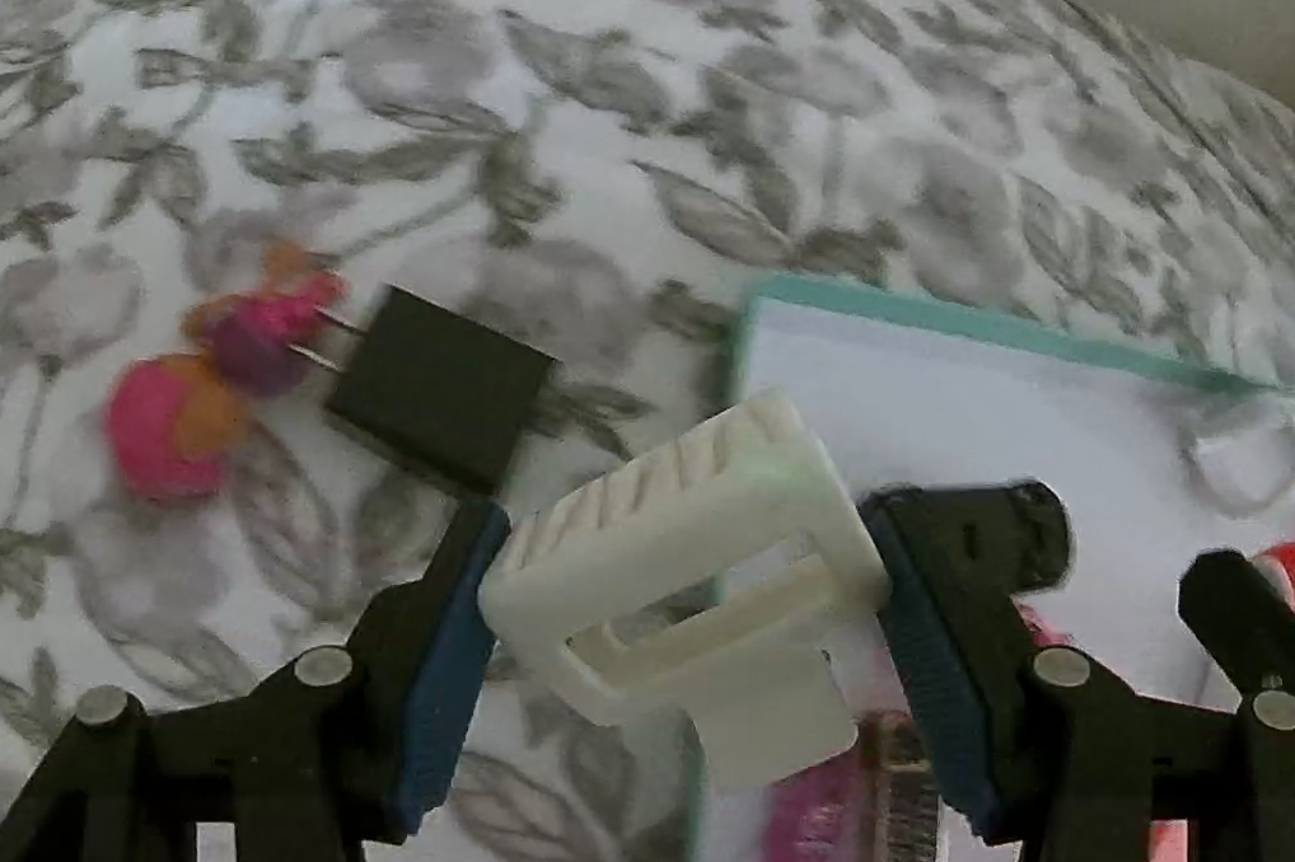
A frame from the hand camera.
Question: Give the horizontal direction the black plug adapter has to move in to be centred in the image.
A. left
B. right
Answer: B.

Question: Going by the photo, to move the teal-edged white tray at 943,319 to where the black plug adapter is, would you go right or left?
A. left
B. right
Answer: A.

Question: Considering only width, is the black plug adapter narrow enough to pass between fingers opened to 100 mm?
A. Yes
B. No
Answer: A.

